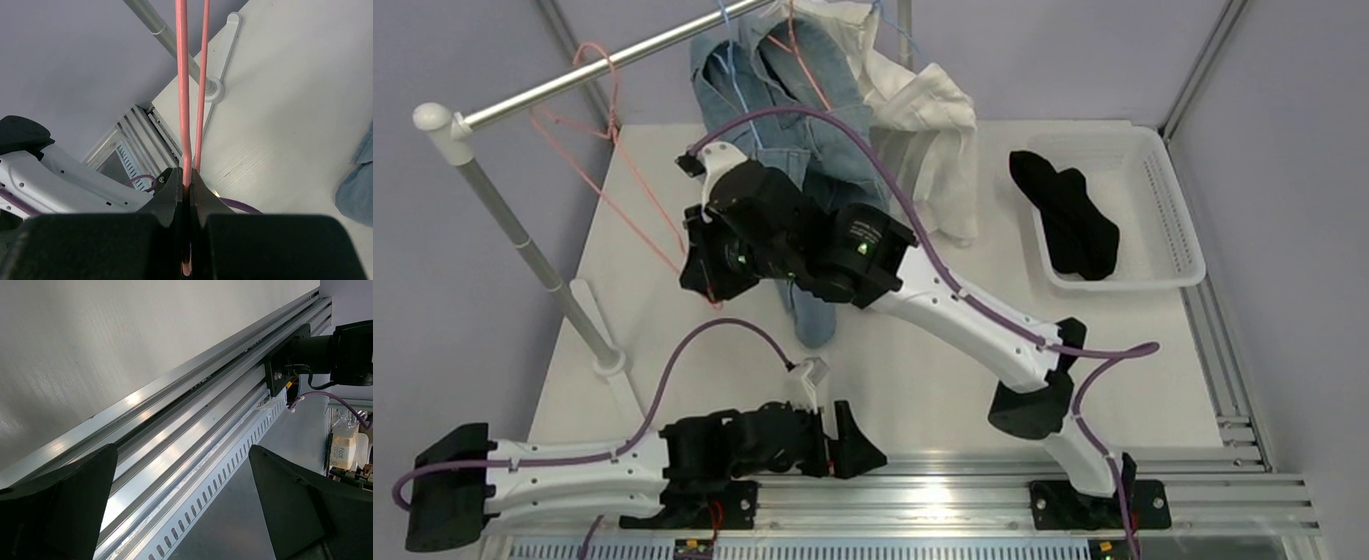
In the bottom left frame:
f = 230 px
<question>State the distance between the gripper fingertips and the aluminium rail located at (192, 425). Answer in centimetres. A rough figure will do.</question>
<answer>approximately 10 cm</answer>
